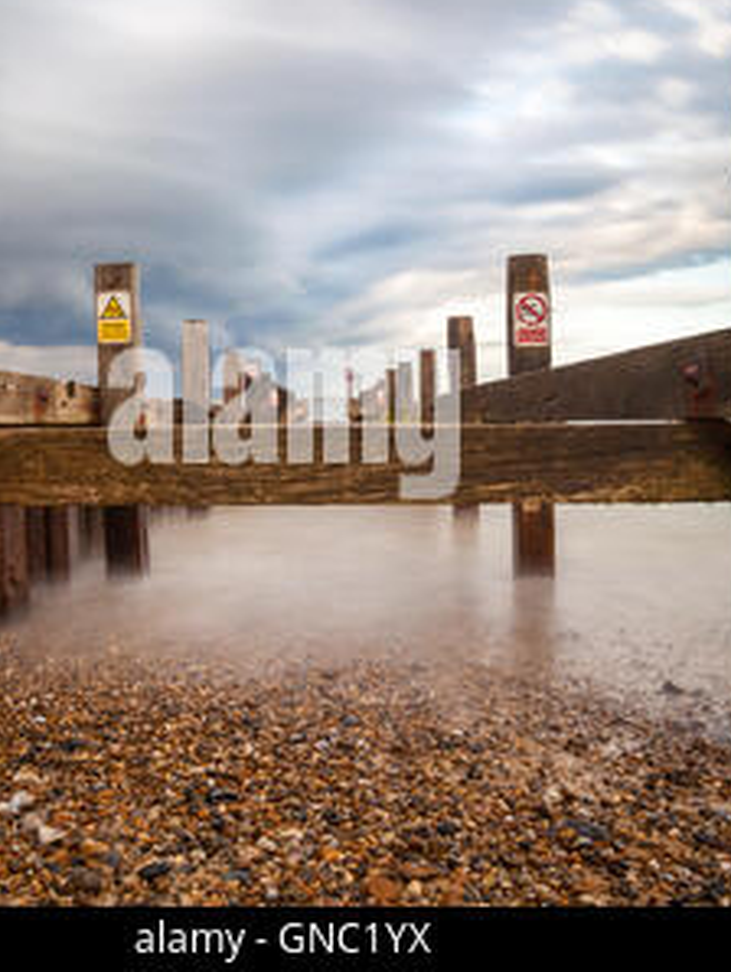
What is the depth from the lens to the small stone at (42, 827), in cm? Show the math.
Edge pixels: (22, 817), (58, 842)
Actual size across the line of sight ≈ 12.2 cm
Size in the image = sqrt((58 - 22)^2 + (842 - 817)^2) = 44 px
Focal length ≈ 750 px
Distance from the camera = focal length * actual size / size in the image = 750 * 12.2 / 44 = 208.0 cm
